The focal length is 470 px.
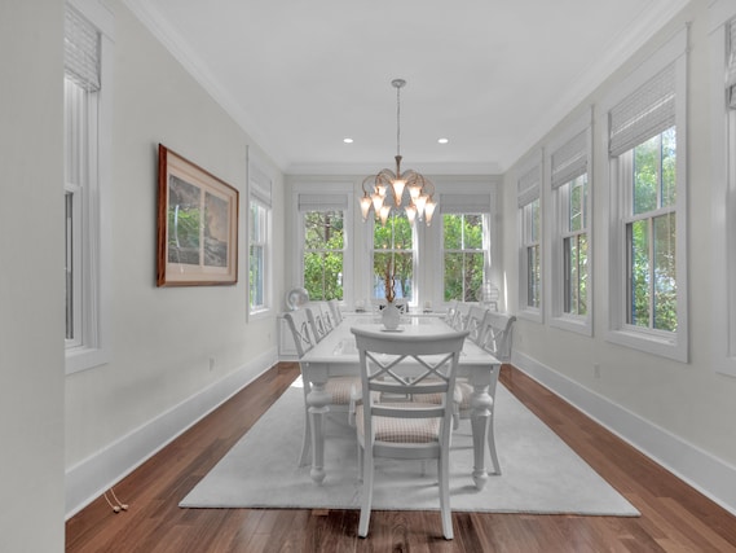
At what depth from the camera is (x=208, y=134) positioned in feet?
13.4

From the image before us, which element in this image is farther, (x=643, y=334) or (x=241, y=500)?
(x=643, y=334)

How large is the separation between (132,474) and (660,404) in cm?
318

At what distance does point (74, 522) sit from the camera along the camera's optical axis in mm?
2188

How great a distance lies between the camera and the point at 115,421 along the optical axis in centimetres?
270

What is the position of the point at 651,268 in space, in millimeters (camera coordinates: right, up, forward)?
(1988, 55, 3241)

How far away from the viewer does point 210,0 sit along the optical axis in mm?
2886

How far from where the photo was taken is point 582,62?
12.0 feet

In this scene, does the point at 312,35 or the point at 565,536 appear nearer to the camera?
the point at 565,536

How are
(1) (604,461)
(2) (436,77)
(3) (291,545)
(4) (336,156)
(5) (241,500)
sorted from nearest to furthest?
(3) (291,545) → (5) (241,500) → (1) (604,461) → (2) (436,77) → (4) (336,156)

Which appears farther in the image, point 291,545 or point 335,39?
point 335,39

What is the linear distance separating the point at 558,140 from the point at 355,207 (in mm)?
3086

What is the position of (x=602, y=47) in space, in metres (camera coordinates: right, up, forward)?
(1.72, 1.68, 3.40)

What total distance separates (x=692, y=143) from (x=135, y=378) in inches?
140

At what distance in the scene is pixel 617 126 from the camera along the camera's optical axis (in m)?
3.45

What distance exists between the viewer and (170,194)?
3325mm

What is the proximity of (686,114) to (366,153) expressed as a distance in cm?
411

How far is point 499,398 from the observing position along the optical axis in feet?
14.3

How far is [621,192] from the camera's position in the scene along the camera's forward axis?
3.52 meters

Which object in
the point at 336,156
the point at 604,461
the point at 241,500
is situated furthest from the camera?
the point at 336,156

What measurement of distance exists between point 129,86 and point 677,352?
11.8 feet

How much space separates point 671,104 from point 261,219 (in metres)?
4.58

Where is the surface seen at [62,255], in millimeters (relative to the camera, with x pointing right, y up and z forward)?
(-734, 50, 1162)
